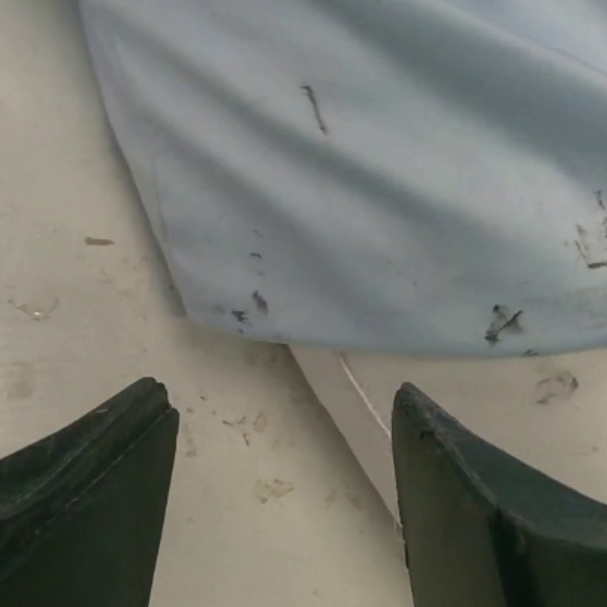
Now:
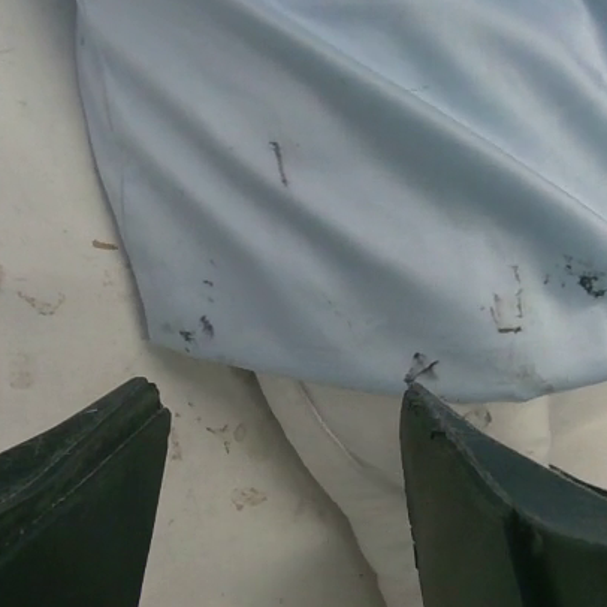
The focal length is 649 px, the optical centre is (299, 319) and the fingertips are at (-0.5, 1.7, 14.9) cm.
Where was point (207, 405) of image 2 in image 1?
[222, 398]
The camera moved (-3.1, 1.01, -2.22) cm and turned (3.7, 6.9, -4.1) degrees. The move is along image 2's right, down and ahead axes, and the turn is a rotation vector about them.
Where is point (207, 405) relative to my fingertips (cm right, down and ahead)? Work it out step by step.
Match in image 1: (222, 398)
Lens distortion: small
With the camera's turn undone = (222, 398) rotated by (-3.7, -6.9, 4.1) degrees = (133, 434)
Disparity in x = 133 - 207 = -74 px
Pixels from centre = 133 - 299 = -166 px
Depth = (focal length · move right - pixels from centre · move ahead) / disparity = (649 · (-3.1) - (-166) · (-2.22)) / (-74) = (-2011.9 - 368.52) / (-74) = -2380.42 / (-74) = 32.2 cm
Right of the camera = (x - centre x) · depth / focal length = (207 - 299) · 32.2 / 649 = -4.6 cm
Down from the camera = (y - centre y) · depth / focal length = (405 - 319) · 32.2 / 649 = 4.3 cm
From the fingertips = (right, down, depth) - fingertips = (-4.6, 4.3, 32.2) - (-0.5, 1.7, 14.9) = (-4.1, 2.6, 17.3) cm
Between the fingers? no
